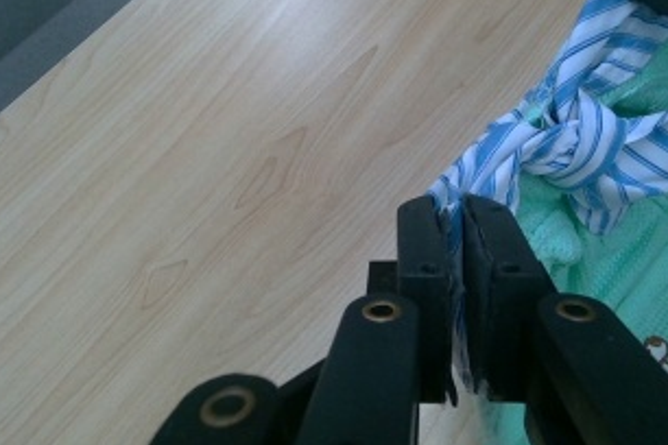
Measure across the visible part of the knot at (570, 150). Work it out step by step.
Actual size ≈ 2.0 cm
Edge pixels: (550, 180), (600, 106)
Size in pixels = sqrt((600 - 550)^2 + (180 - 106)^2) = 89 px
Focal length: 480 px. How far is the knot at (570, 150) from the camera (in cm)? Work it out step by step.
Distance = focal length * actual size / size in pixels = 480 * 2.0 / 89 = 10.8 cm
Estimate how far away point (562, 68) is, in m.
0.11
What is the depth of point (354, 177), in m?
0.26
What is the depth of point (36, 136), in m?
0.30
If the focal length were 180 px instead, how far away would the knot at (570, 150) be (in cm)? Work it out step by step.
Distance = focal length * actual size / size in pixels = 180 * 2.0 / 89 = 4.0 cm
